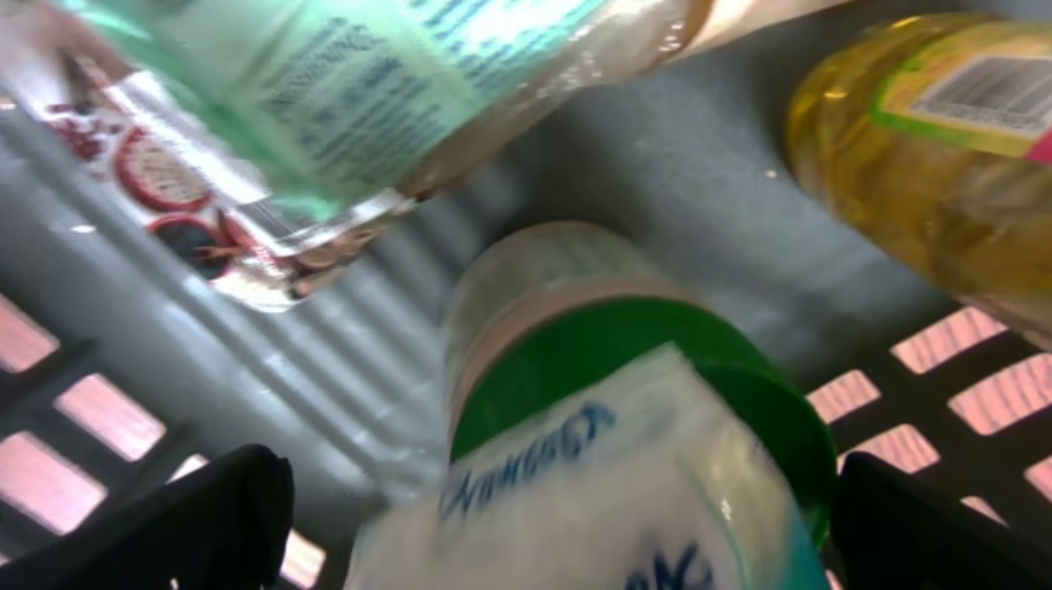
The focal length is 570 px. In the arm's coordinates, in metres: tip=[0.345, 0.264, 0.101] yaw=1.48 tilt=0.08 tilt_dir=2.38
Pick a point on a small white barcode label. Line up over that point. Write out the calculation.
Small white barcode label: pixel (1012, 94)
Going straight down, the gripper lands at: (533, 287)
Gap right in the image ≈ 0.079 m
Gap up in the image ≈ 0.060 m
Image right, in the arm's axes = (cos(yaw), sin(yaw)) = (cos(1.48), sin(1.48)) = (0.091, 0.996)
Image up, in the arm's axes = (-sin(yaw), cos(yaw)) = (-0.996, 0.091)
Move = gap right · image right + gap up · image up = 0.079 · (0.091, 0.996) + 0.060 · (-0.996, 0.091) = (-0.053, 0.084) m
New position = tip + move = (0.345, 0.264) + (-0.053, 0.084) = (0.292, 0.348) m
Length of the move = √((-0.053)² + 0.084²) = 0.099 m
Lined up before the move (within 0.02 m)? 0.099 ≥ 0.02, so no
